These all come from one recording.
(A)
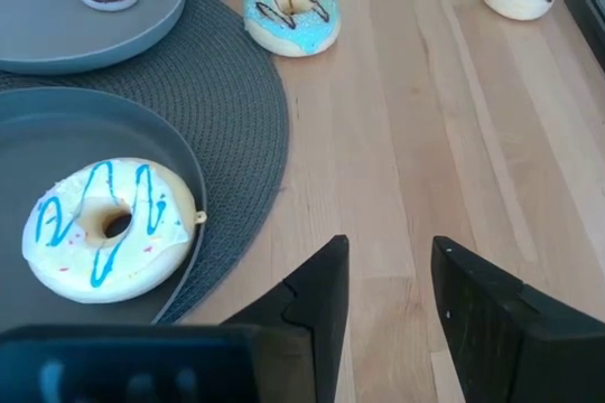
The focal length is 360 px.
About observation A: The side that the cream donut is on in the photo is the left.
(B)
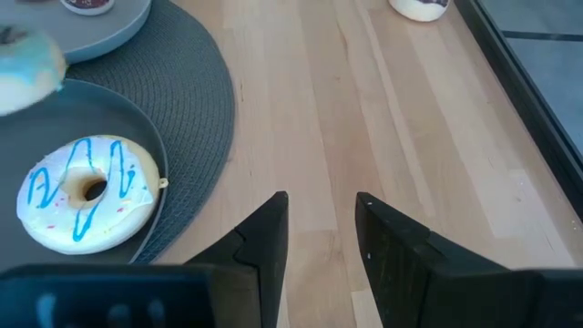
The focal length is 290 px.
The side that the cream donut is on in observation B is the left.
